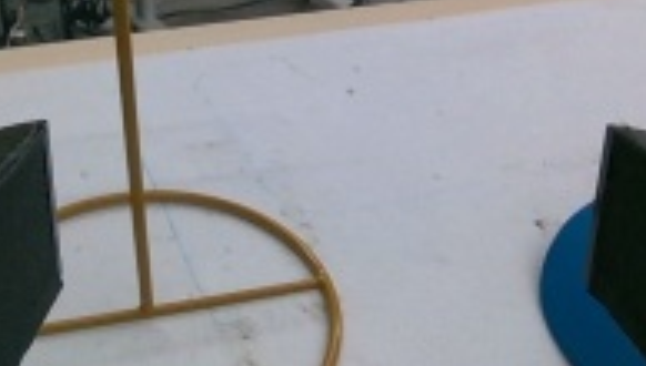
**Camera distance of pixel 164,331? In inches, please. Roughly is fine.**
11

**What's the range from the camera to pixel 234,148? In inches, please. Roughly is fine.**
16

**hey which is further back, pixel 121,247 or pixel 104,58**
pixel 104,58

**Relative to the camera, is pixel 591,161 farther off than pixel 198,264? (Y/N)**
Y.

**Depth of pixel 81,158 from the viewer? In inches, please. Roughly is fine.**
15

